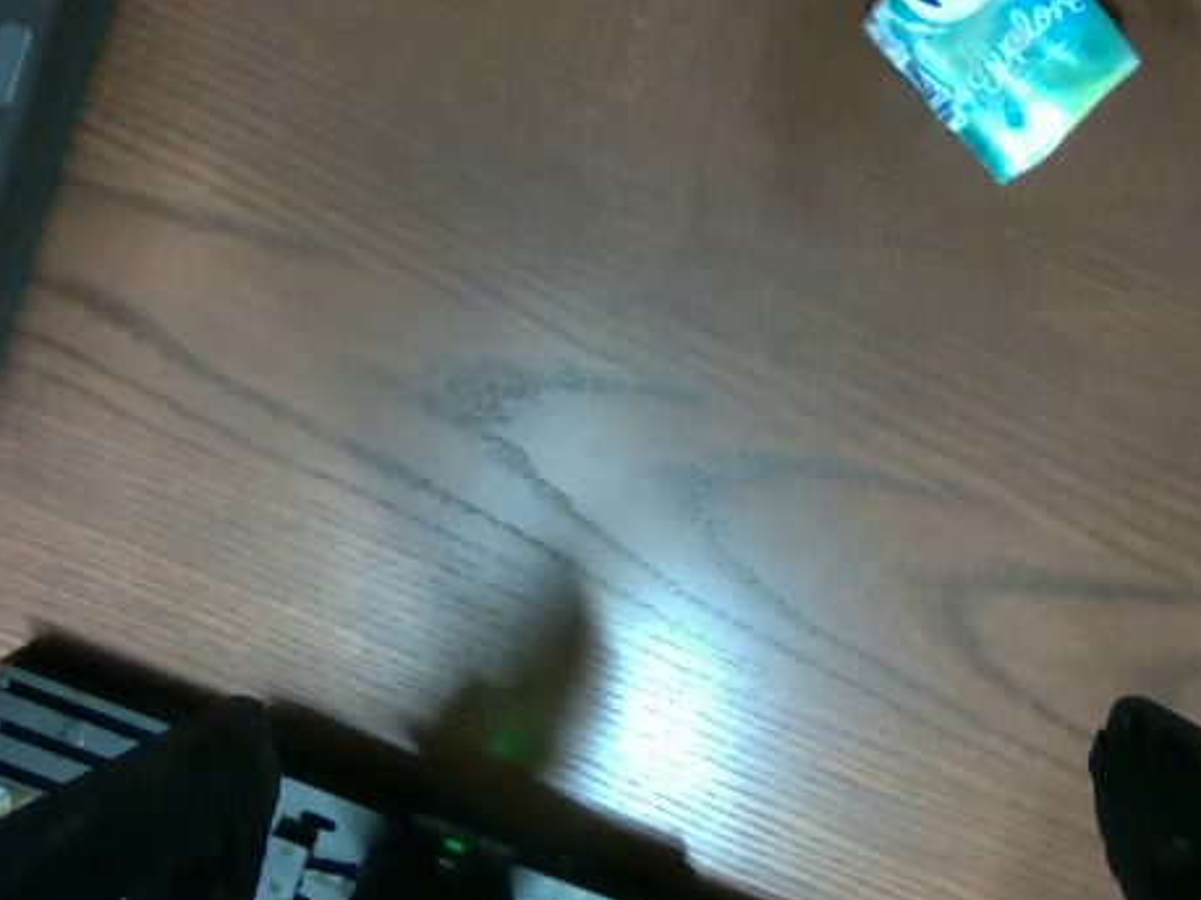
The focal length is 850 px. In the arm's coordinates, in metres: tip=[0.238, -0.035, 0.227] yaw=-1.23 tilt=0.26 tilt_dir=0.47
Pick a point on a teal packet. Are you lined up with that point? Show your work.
Teal packet: at (1011, 51)
Going straight down, the gripper lands at: (692, 413)
Gap right in the picture ≈ 0.099 m
Gap up in the picture ≈ 0.125 m
Picture right, in the arm's axes = (cos(yaw), sin(yaw)) = (cos(-1.23), sin(-1.23)) = (0.334, -0.942)
Picture up, in the arm's axes = (-sin(yaw), cos(yaw)) = (0.942, 0.334)
Move = gap right × picture right + gap up × picture up = 0.099 × (0.334, -0.942) + 0.125 × (0.942, 0.334) = (0.151, -0.052) m
Target = tip + move = (0.238, -0.035) + (0.151, -0.052) = (0.389, -0.087) m
Distance to move = √(0.151² + (-0.052)²) = 0.160 m
Lined up (within 0.02 m)? 0.160 ≥ 0.02, so no
